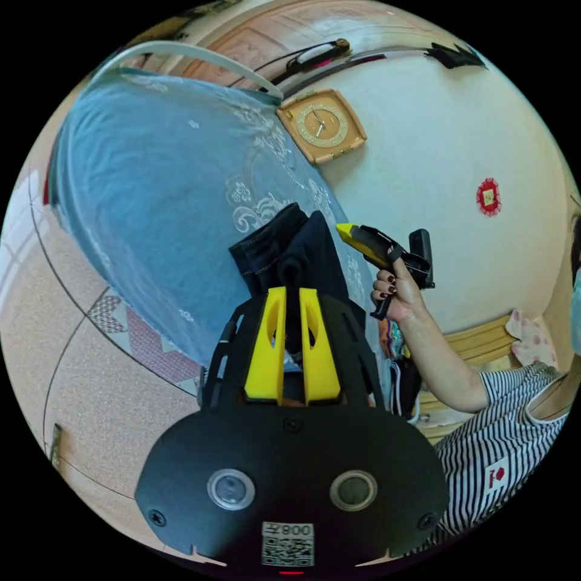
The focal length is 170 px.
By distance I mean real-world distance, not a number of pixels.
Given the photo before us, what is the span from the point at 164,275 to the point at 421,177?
1749 millimetres

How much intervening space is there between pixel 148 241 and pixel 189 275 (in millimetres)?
90

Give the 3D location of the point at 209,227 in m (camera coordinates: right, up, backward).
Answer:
(-0.160, 0.132, -0.292)

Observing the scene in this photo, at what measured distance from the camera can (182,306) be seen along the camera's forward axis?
0.262 m

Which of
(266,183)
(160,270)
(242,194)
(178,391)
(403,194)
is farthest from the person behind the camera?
(403,194)

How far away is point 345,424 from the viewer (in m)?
0.047

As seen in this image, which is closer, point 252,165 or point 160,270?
point 160,270

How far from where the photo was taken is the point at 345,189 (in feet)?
4.217

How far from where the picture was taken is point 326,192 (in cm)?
111.1

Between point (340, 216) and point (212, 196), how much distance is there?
114.7cm

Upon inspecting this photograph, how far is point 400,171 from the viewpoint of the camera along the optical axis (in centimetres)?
100.2

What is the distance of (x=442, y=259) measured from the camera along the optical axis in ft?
4.476

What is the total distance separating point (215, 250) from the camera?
29.6cm

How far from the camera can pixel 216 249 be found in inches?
11.78

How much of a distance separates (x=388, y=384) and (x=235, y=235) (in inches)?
62.20

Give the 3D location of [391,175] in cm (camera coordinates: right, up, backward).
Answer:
(82.4, 99.7, -105.3)

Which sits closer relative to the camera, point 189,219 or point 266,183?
point 189,219

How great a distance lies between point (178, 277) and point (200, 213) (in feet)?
0.435

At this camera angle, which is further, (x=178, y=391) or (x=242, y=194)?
(x=178, y=391)

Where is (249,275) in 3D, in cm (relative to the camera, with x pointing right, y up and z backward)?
(-8.2, 3.9, -31.4)

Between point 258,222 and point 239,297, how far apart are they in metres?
0.221

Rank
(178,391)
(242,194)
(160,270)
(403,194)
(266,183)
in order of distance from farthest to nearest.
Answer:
(403,194) > (178,391) > (266,183) > (242,194) > (160,270)

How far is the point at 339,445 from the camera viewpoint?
4.1 cm
